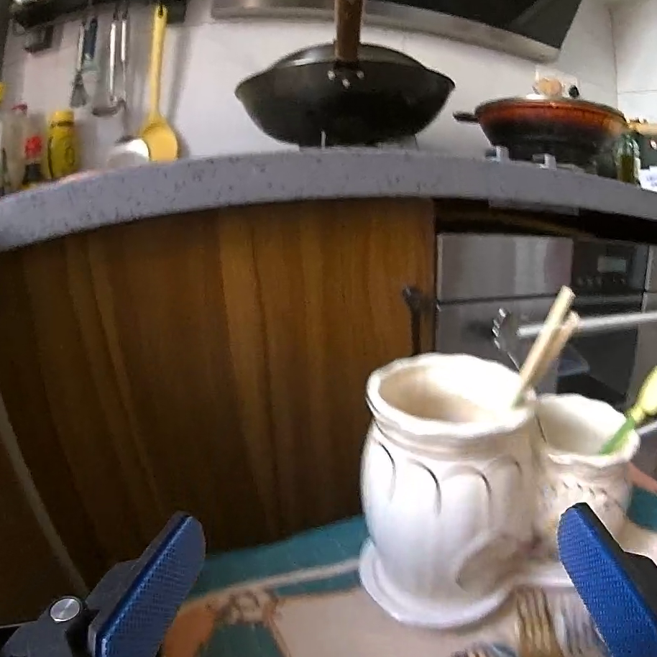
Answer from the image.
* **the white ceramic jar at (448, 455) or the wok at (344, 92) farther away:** the wok
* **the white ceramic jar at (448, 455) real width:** 9.0 cm
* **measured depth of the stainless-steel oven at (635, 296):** 59.9 cm
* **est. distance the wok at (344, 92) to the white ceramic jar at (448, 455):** 53.3 cm
